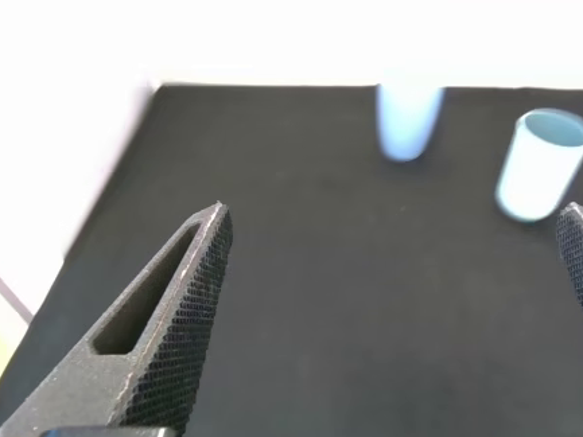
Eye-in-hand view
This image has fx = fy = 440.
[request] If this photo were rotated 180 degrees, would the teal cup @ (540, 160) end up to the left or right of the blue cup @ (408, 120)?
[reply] left
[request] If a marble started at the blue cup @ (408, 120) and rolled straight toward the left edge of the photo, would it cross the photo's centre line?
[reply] yes
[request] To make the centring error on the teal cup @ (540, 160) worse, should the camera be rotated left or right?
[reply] left
